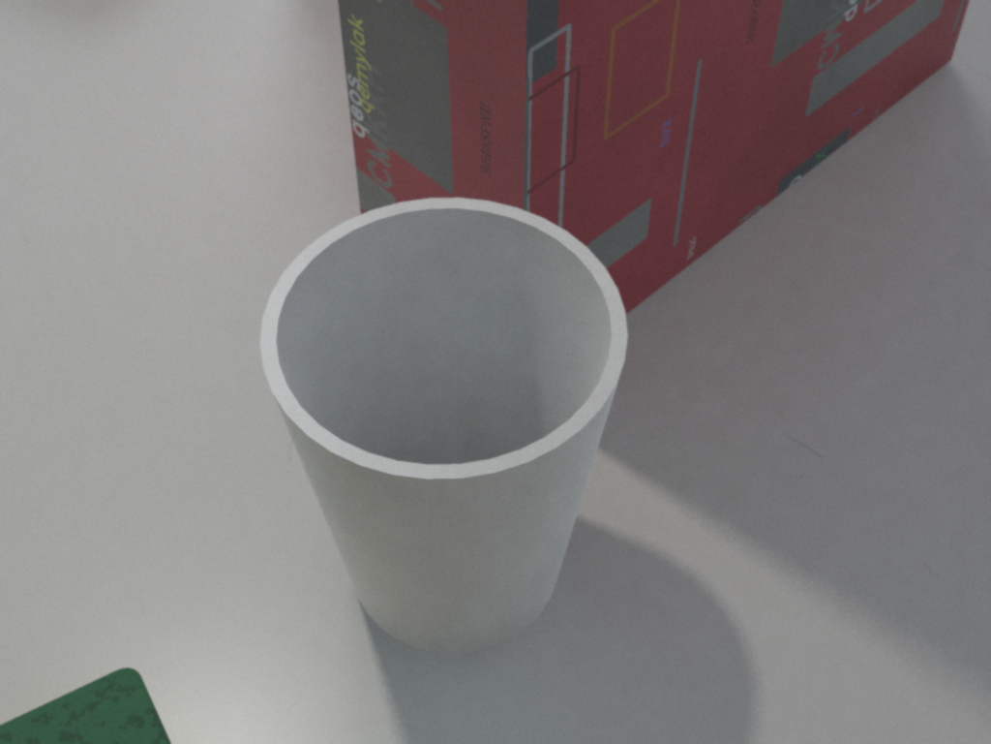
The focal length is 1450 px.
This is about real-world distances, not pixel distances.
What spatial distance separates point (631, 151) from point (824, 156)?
0.349 ft

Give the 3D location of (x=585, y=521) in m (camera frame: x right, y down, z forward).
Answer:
(0.021, 0.036, 0.345)

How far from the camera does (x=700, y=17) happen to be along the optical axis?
1.055 ft

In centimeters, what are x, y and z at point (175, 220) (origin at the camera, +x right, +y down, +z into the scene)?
(-9.0, -4.3, 40.7)

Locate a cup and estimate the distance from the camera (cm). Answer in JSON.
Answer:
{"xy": [447, 383], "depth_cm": 32.6}

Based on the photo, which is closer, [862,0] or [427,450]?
[427,450]

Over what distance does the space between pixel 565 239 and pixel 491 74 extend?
0.038 metres

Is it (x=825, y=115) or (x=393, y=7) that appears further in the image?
(x=825, y=115)

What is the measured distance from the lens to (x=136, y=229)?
0.405m

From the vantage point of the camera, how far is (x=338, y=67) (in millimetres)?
448

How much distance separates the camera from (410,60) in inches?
12.36

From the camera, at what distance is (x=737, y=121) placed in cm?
36.5

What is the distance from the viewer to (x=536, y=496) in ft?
0.879

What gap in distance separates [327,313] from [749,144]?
13.9cm

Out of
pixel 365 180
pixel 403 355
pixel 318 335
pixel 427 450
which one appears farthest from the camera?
pixel 365 180

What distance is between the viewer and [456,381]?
32.6 centimetres

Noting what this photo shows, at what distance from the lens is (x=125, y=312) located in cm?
38.6

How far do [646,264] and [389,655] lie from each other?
0.122m
